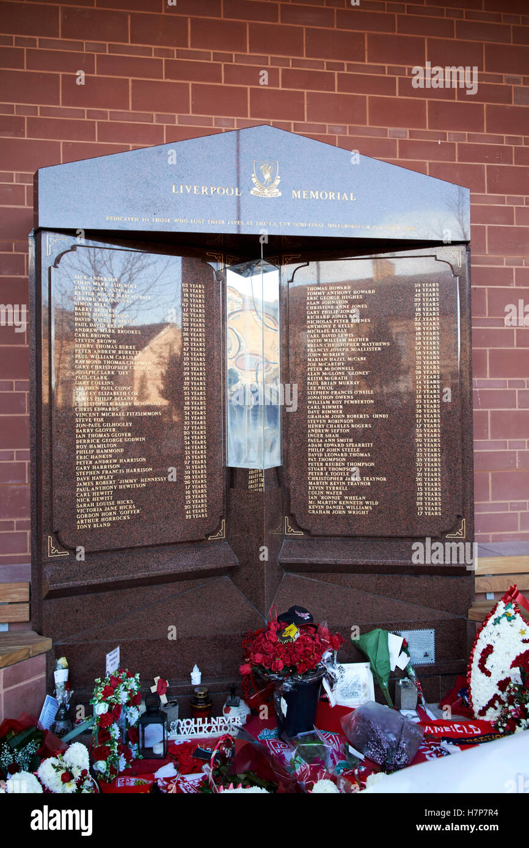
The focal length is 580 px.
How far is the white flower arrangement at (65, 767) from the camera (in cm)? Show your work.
Endpoints: (36, 775), (91, 776)
Actual span ≈ 19.0 cm
Apparent span = √((91 − 36)² + (776 − 775)²) = 55 px
Distance from the camera = focal length × actual span ÷ apparent span = 580 × 19.0 ÷ 55 = 200.4 cm
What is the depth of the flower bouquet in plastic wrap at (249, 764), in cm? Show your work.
Endpoints: (208, 787), (300, 788)
Actual span ≈ 33.7 cm
Apparent span = √((300 − 208)² + (788 − 787)²) = 92 px
Distance from the camera = focal length × actual span ÷ apparent span = 580 × 33.7 ÷ 92 = 212.5 cm
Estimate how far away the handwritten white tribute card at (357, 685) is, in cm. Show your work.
Endpoints: (355, 663), (355, 708)
Actual span ≈ 22.9 cm
Apparent span = 708 − 663 = 45 px
Distance from the camera = focal length × actual span ÷ apparent span = 580 × 22.9 ÷ 45 = 295.2 cm
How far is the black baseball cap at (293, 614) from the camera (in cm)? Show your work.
Endpoints: (278, 615), (313, 622)
Actual span ≈ 16.8 cm
Apparent span = √((313 − 278)² + (622 − 615)²) = 36 px
Distance from the camera = focal length × actual span ÷ apparent span = 580 × 16.8 ÷ 36 = 270.7 cm
